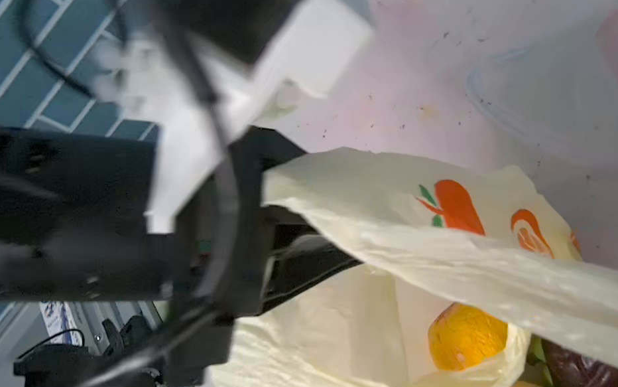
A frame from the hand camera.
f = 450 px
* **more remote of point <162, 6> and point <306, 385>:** point <306, 385>
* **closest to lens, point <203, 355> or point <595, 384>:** point <203, 355>
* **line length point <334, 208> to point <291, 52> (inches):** 1.8
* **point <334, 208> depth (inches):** 5.4
